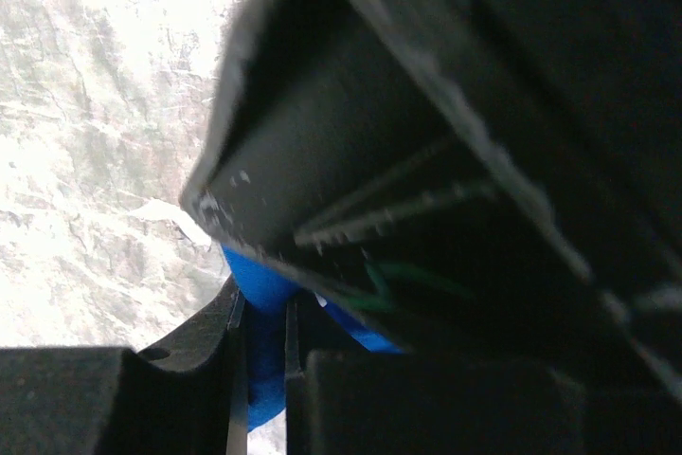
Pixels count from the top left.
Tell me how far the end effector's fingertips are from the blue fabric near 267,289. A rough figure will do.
roughly 4 centimetres

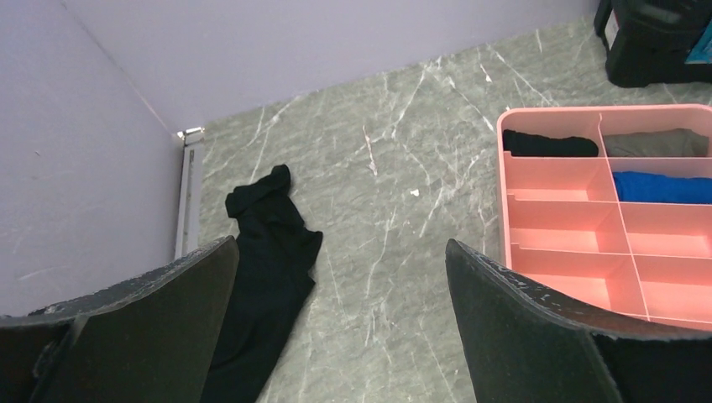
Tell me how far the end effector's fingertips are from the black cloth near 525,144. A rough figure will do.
roughly 38 centimetres

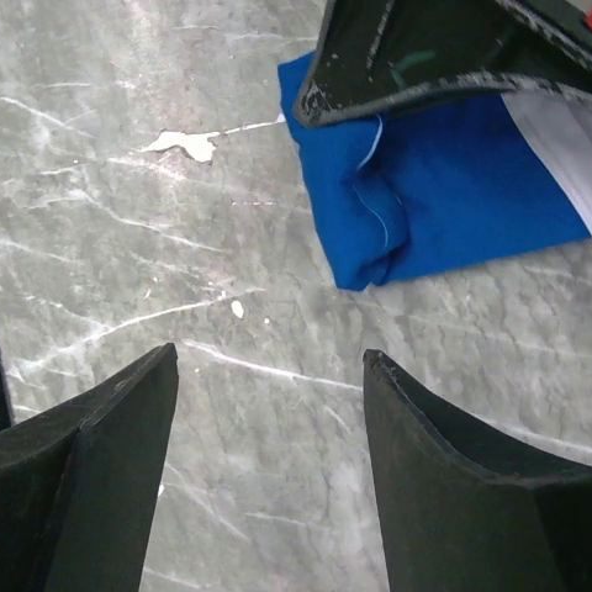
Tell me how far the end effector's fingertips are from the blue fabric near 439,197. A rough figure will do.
roughly 12 centimetres

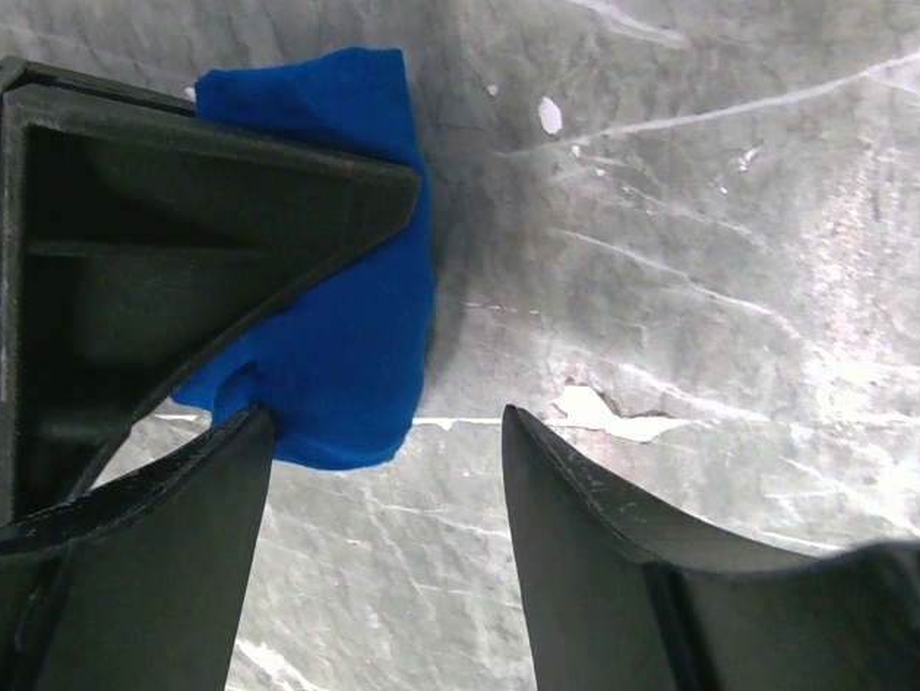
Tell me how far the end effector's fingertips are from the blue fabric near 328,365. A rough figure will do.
roughly 2 centimetres

